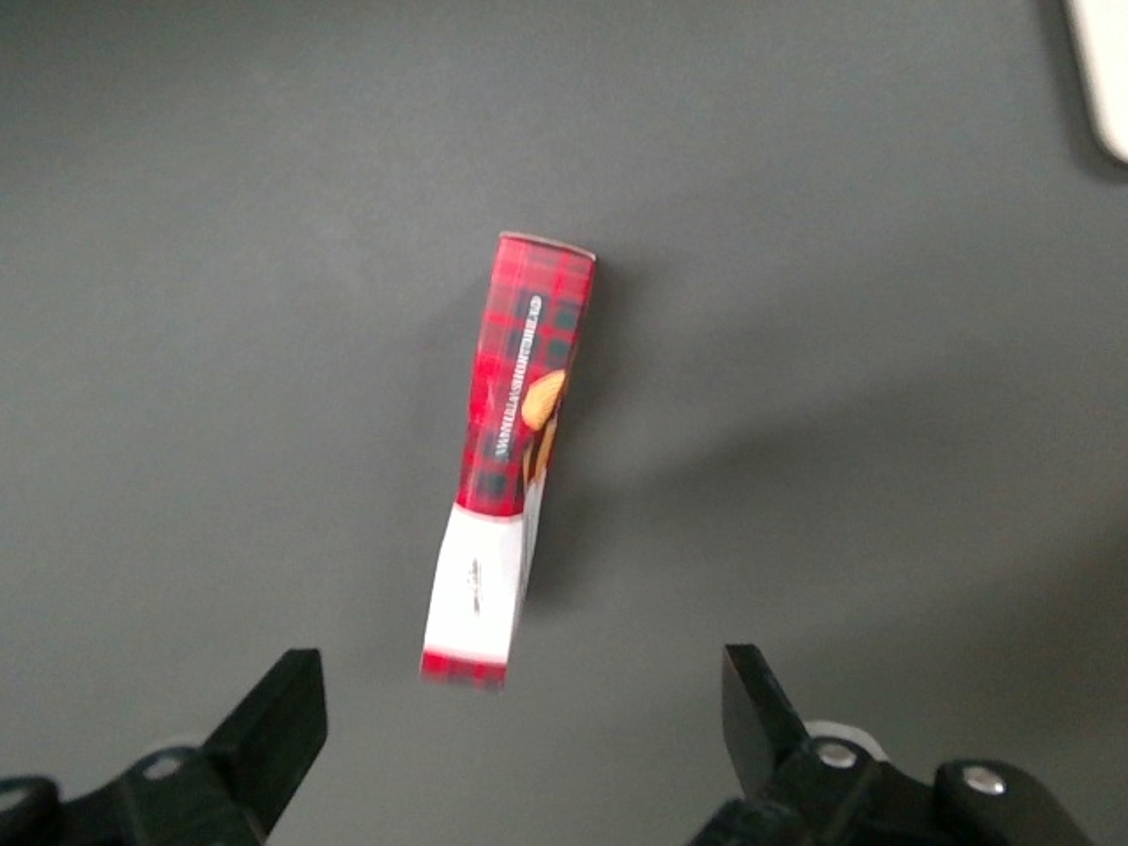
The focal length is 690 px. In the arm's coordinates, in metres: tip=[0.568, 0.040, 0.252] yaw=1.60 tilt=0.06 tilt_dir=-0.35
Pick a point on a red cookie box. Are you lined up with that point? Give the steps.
Red cookie box: at (510, 459)
Where the gripper would land: (548, 464)
Offset right in the image ≈ -0.016 m
Offset up in the image ≈ 0.010 m
Image right, in the arm's axes = (cos(yaw), sin(yaw)) = (cos(1.60), sin(1.60)) = (-0.029, 1.000)
Image up, in the arm's axes = (-sin(yaw), cos(yaw)) = (-1.000, -0.029)
Move = offset right × image right + offset up × image up = -0.016 × (-0.029, 1.000) + 0.010 × (-1.000, -0.029) = (-0.010, -0.016) m
New position = tip + move = (0.568, 0.040) + (-0.010, -0.016) = (0.558, 0.024) m
Distance to move = √((-0.010)² + (-0.016)²) = 0.019 m
Lined up (within 0.02 m)? 0.019 < 0.02, so yes
